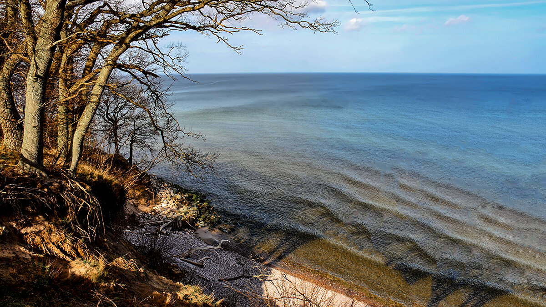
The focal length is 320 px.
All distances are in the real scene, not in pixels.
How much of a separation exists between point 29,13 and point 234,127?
36309mm

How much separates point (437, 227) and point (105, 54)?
19.7 m

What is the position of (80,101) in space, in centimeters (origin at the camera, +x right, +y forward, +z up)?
(-683, 1139, 185)

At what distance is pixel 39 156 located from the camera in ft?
24.9

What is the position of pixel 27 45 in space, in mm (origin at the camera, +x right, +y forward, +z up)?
(-5986, 7840, 2630)

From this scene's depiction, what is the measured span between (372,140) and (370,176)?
518 inches

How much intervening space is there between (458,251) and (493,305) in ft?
12.0

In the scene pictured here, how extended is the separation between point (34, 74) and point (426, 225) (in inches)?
781

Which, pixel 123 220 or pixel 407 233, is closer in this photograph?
pixel 123 220

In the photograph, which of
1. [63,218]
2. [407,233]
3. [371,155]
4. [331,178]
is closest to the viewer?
[63,218]

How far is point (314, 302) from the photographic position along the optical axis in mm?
7840

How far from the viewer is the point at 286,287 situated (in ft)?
44.5

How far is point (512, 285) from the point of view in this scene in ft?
48.6

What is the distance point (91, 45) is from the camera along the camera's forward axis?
15.0m

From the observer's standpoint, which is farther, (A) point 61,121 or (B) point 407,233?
(B) point 407,233

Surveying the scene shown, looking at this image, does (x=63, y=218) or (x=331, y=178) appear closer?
(x=63, y=218)

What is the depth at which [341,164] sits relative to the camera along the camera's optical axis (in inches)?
1160

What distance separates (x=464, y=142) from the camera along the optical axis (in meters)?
38.9

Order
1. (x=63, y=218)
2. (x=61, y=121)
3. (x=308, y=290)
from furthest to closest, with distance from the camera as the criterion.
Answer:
(x=308, y=290) → (x=61, y=121) → (x=63, y=218)

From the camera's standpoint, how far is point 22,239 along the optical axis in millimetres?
6770

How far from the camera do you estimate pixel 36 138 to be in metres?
7.53

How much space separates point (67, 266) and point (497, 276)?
17.7 meters

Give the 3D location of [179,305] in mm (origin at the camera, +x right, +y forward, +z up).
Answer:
(-2224, 7648, -3626)
